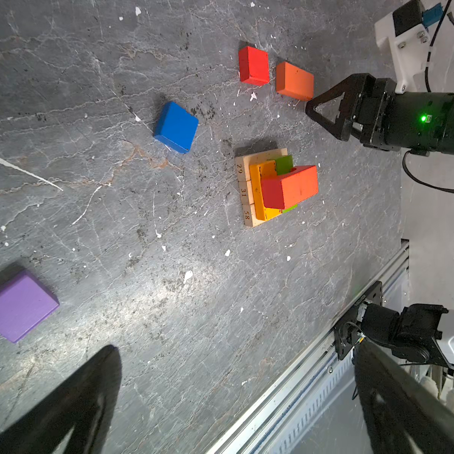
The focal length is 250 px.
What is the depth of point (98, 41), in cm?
18.6
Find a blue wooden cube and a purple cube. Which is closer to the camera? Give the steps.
Blue wooden cube: pixel (175, 131), depth ≈ 21.6 cm
Purple cube: pixel (21, 303), depth ≈ 16.0 cm
Depths: 16.0 < 21.6
Answer: purple cube
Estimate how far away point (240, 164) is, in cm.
27.6
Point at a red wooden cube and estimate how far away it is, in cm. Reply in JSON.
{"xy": [253, 57], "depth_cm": 26.6}
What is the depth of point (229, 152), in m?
0.274
